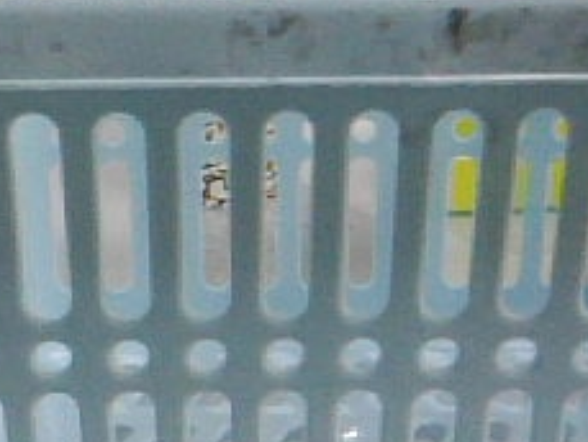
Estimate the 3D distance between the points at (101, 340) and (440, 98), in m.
0.099
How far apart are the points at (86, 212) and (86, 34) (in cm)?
5.1
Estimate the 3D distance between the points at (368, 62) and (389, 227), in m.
0.050
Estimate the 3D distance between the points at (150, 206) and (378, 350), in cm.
6.7
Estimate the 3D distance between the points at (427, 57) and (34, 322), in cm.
11.5
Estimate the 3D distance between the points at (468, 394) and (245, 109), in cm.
9.2
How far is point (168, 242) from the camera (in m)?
0.296
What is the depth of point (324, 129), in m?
0.283
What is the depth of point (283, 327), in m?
0.307
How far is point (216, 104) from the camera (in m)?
0.280
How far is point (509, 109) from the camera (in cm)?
28.0
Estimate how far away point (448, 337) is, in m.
0.306
